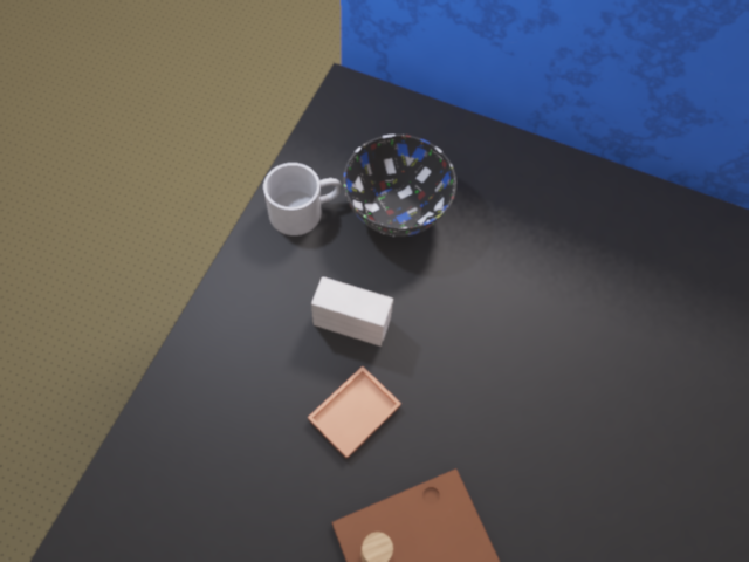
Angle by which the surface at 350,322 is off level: 89°
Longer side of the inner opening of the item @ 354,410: 9.7 cm
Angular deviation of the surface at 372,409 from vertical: 90°
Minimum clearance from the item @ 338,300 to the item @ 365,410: 4.3 cm
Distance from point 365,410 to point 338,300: 15.9 cm
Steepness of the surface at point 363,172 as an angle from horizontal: 61°
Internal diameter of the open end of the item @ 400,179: 16.6 cm
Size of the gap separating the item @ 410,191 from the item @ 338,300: 10.2 cm
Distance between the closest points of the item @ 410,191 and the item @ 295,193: 1.3 cm
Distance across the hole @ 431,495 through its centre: 2.3 cm
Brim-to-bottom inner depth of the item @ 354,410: 0.9 cm
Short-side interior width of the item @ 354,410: 6.8 cm
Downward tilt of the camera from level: 63°
